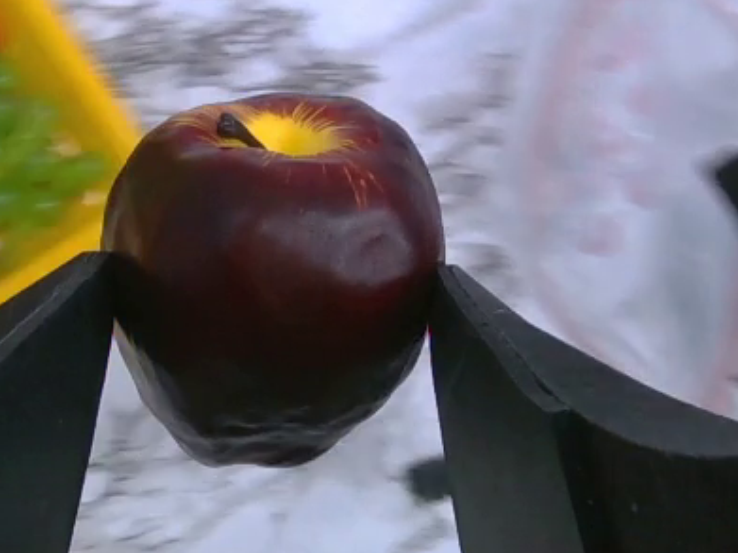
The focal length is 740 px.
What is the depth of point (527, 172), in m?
0.485
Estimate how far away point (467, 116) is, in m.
0.471
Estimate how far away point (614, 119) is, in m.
0.528
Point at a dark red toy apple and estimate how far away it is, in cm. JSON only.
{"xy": [274, 229], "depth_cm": 12.4}
